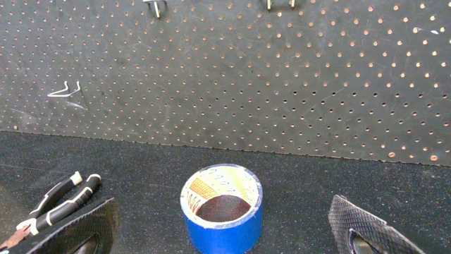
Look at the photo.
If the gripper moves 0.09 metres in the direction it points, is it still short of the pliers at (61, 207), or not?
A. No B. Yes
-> B. Yes
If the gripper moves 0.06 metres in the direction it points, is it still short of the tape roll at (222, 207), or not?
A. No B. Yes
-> B. Yes
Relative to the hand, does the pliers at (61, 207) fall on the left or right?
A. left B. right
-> A. left
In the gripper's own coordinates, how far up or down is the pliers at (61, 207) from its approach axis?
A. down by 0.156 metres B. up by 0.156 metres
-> A. down by 0.156 metres
